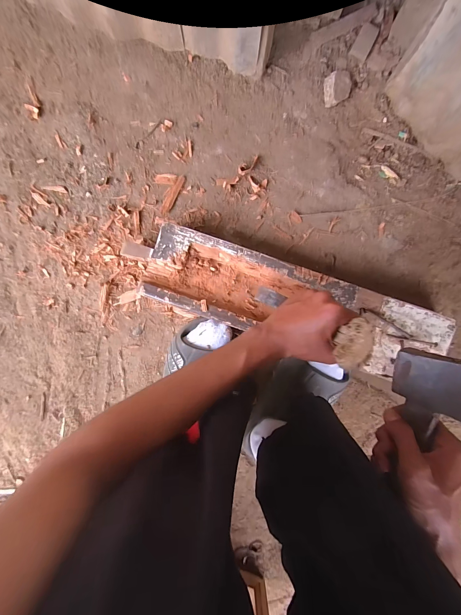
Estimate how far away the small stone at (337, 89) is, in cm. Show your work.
Edge pixels: (335, 70), (335, 106)
Actual size ≈ 6.5 cm
Size in pixels = 106 − 70 = 36 px
Focal length ≈ 280 px
Depth = focal length × actual size ÷ size in pixels = 280 × 6.5 ÷ 36 = 50.6 cm
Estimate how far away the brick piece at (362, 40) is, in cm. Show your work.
Edge pixels: (373, 24), (356, 59)
Actual size ≈ 7.0 cm
Size in pixels = √((373 − 356)² + (59 − 24)²) = 39 px
Depth = focal length × actual size ÷ size in pixels = 280 × 7.0 ÷ 39 = 50.3 cm
